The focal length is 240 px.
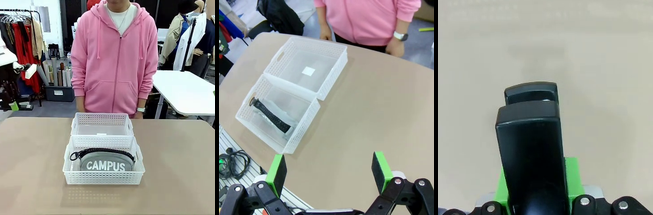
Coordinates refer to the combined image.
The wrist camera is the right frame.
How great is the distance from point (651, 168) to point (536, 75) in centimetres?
25.9

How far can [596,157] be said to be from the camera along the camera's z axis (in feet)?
1.266

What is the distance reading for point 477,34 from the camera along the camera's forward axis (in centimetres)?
34.6

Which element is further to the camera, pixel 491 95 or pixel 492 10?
pixel 491 95

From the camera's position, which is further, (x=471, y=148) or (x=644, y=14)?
(x=471, y=148)

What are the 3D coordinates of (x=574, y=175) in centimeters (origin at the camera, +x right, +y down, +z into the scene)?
(1.7, 3.8, 13.0)

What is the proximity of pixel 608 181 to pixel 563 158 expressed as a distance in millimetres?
325

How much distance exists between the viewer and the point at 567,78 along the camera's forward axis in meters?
0.358

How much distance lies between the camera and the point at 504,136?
102 millimetres

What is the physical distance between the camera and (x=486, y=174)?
40.3 cm

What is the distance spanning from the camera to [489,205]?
0.338 feet

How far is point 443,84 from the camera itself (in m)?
0.367

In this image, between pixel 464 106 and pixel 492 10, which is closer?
pixel 492 10

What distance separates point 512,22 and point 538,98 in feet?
0.792

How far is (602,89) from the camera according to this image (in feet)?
1.179

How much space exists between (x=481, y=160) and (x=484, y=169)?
0.017m

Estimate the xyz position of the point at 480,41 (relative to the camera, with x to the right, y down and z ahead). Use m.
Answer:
(-0.099, -0.102, 0.349)
